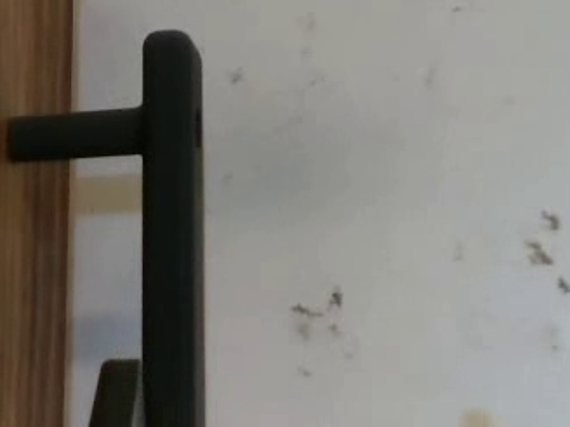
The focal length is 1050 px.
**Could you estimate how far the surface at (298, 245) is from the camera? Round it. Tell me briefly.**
The estimated depth of the surface at (298, 245) from the camera is 35 centimetres.

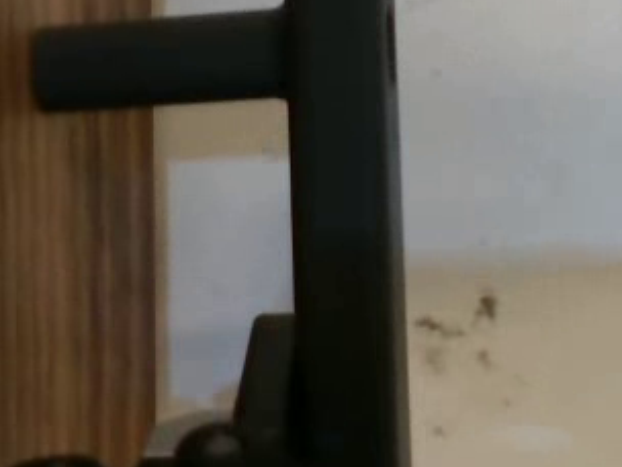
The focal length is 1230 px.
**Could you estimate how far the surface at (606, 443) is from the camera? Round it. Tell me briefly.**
The estimated depth of the surface at (606, 443) from the camera is 24 centimetres.

